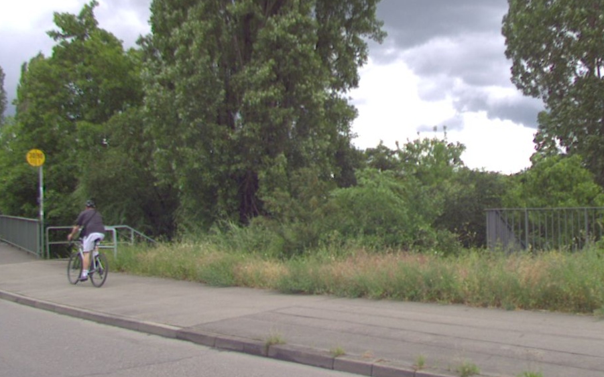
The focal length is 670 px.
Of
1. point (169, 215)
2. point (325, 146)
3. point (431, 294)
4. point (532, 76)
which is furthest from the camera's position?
point (532, 76)

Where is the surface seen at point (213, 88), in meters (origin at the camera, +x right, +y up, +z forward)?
(-2.32, 2.56, 17.87)

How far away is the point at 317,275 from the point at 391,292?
1.56 m

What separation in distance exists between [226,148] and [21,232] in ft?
33.9

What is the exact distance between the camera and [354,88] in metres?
25.1

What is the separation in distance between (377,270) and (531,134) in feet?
97.6

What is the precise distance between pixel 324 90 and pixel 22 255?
11.7 m

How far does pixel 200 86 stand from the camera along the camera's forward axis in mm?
17833

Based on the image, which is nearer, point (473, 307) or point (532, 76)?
point (473, 307)

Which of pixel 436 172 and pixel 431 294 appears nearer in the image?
pixel 431 294

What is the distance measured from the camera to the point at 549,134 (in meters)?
37.9

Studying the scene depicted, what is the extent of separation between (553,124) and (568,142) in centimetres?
248

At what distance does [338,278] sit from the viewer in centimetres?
1158

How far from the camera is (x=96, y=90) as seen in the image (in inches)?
1276

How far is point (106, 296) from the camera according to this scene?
1249 cm

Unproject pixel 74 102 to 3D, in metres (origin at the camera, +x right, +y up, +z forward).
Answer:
(-11.01, 4.05, 33.34)

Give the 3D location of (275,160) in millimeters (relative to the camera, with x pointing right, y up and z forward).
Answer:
(-671, 710, 17444)

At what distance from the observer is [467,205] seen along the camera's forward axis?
19470 mm

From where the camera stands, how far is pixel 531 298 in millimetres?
9391

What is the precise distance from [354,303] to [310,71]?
8.90 metres

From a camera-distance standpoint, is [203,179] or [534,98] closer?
[203,179]

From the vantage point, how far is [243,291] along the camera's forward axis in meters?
12.3

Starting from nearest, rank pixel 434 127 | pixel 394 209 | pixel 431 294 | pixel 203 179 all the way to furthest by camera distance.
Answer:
pixel 431 294, pixel 394 209, pixel 203 179, pixel 434 127
